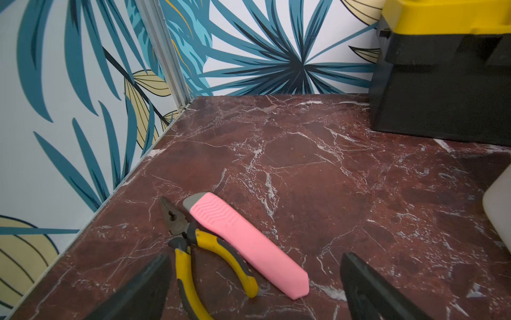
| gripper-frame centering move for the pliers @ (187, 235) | left: 72 mm, then down: 65 mm |
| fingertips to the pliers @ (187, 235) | 121 mm |
